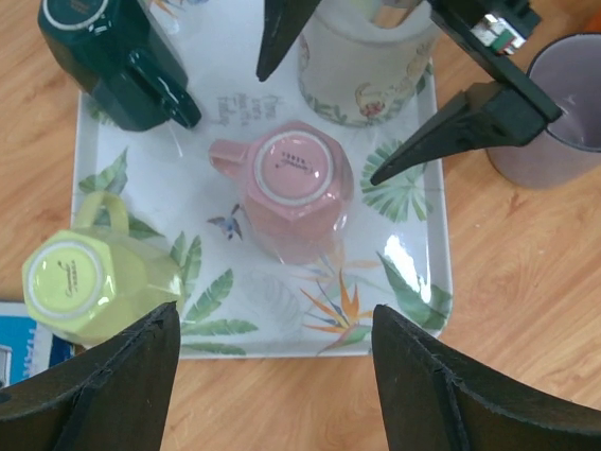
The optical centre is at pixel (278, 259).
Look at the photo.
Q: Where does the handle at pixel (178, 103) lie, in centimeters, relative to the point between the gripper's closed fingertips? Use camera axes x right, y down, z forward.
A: (-7.5, -13.7, 20.2)
